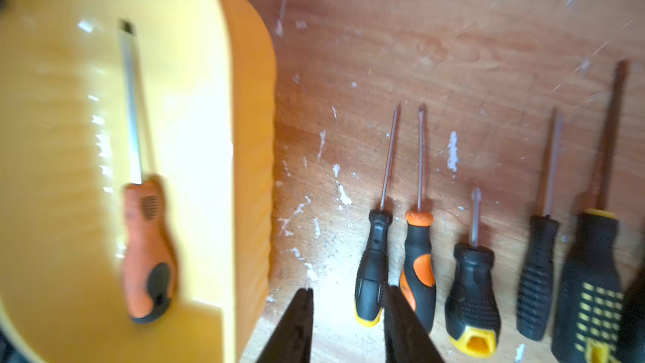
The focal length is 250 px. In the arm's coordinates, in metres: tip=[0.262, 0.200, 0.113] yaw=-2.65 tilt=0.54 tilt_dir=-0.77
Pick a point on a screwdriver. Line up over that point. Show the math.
Screwdriver: pixel (147, 251)
Spot straight below the gripper: (370, 242)
Offset right in the picture ≈ -0.159 m
Offset up in the picture ≈ -0.009 m
Picture right, in the arm's axes = (cos(yaw), sin(yaw)) = (cos(-2.65), sin(-2.65)) = (-0.882, -0.472)
Picture up, in the arm's axes = (-sin(yaw), cos(yaw)) = (0.472, -0.882)
Move = offset right × picture right + offset up × picture up = -0.159 × (-0.882, -0.472) + (-0.009) × (0.472, -0.882) = (0.136, 0.083) m
Target = tip + move = (0.262, 0.200) + (0.136, 0.083) = (0.398, 0.283) m
Length of the move = √(0.136² + 0.083²) = 0.159 m
Lined up to begin with (within 0.02 m)? 0.159 ≥ 0.02, so no
